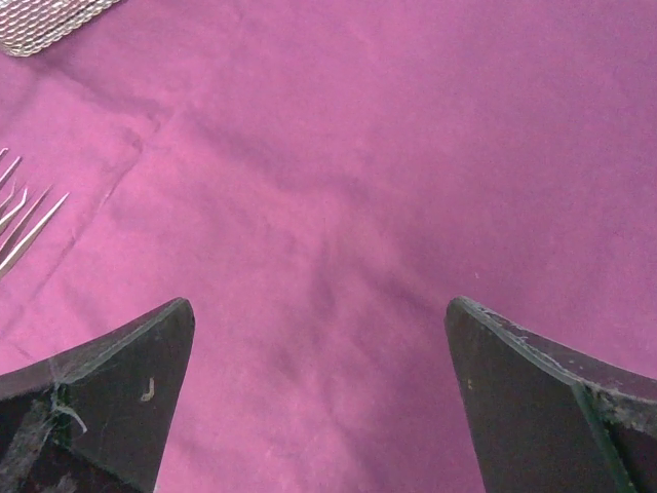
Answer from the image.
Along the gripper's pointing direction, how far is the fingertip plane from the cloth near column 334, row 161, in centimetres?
19.1 cm
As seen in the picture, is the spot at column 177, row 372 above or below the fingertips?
below
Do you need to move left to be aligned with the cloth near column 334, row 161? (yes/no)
no
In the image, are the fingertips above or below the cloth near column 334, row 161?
below
